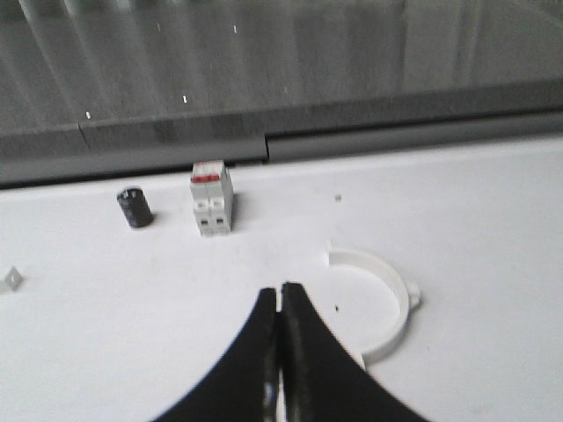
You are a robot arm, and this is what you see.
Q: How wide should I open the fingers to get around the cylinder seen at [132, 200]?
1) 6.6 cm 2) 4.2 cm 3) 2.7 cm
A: 3
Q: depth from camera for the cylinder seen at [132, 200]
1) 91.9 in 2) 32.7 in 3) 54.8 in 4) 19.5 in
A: 4
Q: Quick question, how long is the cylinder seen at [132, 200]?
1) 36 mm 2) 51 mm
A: 2
